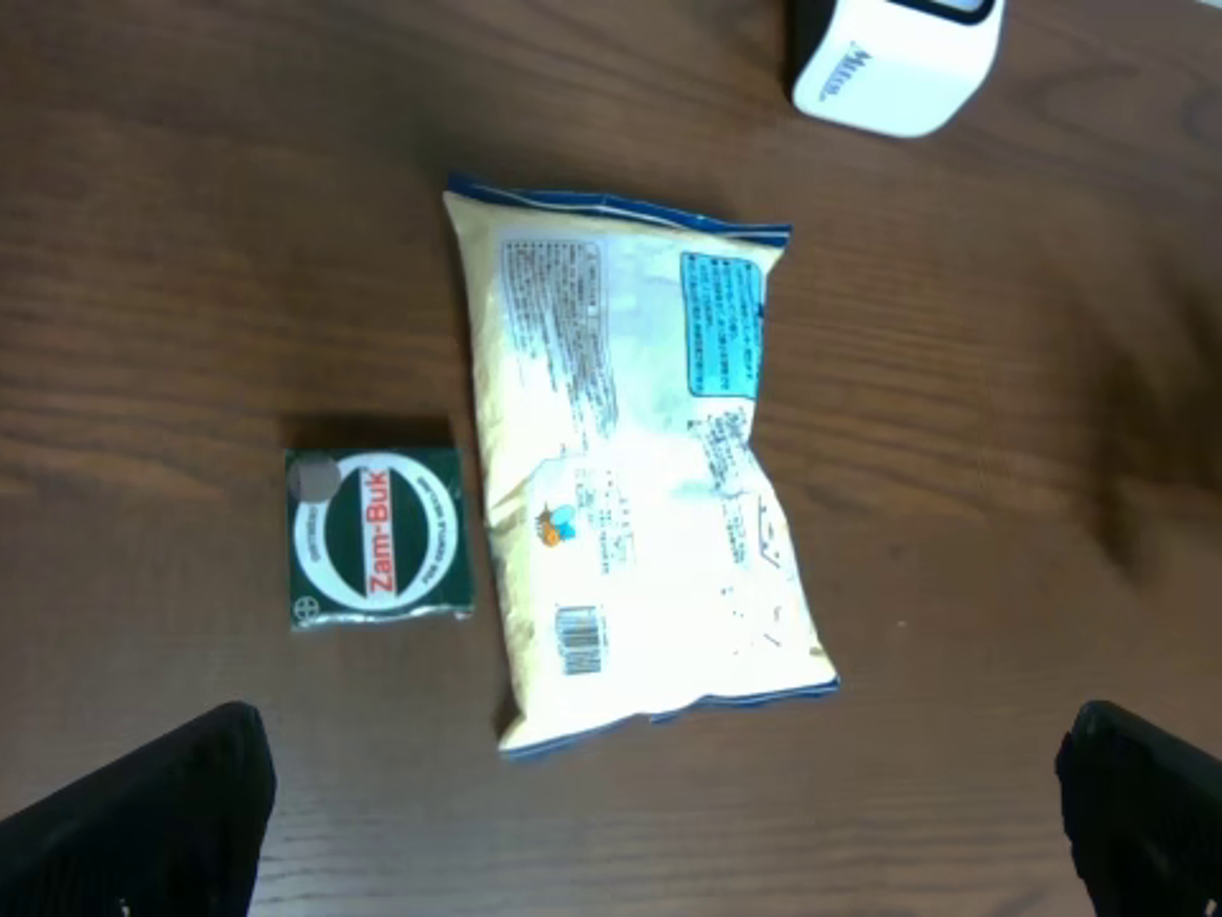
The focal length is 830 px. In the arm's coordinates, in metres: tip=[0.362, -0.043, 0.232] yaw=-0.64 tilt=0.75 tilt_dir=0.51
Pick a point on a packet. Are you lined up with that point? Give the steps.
Packet: pixel (660, 625)
Spot straight below the gripper: (427, 668)
Offset right in the image: about 0.077 m
Offset up in the image: about 0.017 m
Image right, in the arm's axes = (cos(yaw), sin(yaw)) = (cos(-0.64), sin(-0.64)) = (0.802, -0.597)
Image up, in the arm's axes = (-sin(yaw), cos(yaw)) = (0.597, 0.802)
Move = offset right * image right + offset up * image up = 0.077 * (0.802, -0.597) + 0.017 * (0.597, 0.802) = (0.072, -0.032) m
Target = tip + move = (0.362, -0.043) + (0.072, -0.032) = (0.434, -0.075) m
Length of the move = sqrt(0.072^2 + (-0.032)^2) = 0.079 m
Lined up (within 0.02 m)? 0.079 >= 0.02, so no
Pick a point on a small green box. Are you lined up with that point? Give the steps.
Small green box: pixel (378, 497)
Spot straight below the gripper: (427, 668)
Offset right in the image: about -0.023 m
Offset up in the image: about 0.060 m
Image right, in the arm's axes = (cos(yaw), sin(yaw)) = (cos(-0.64), sin(-0.64)) = (0.802, -0.597)
Image up, in the arm's axes = (-sin(yaw), cos(yaw)) = (0.597, 0.802)
Move = offset right * image right + offset up * image up = -0.023 * (0.802, -0.597) + 0.060 * (0.597, 0.802) = (0.017, 0.062) m
Target = tip + move = (0.362, -0.043) + (0.017, 0.062) = (0.379, 0.019) m
Length of the move = sqrt(0.017^2 + 0.062^2) = 0.064 m
Lined up (within 0.02 m)? 0.064 >= 0.02, so no
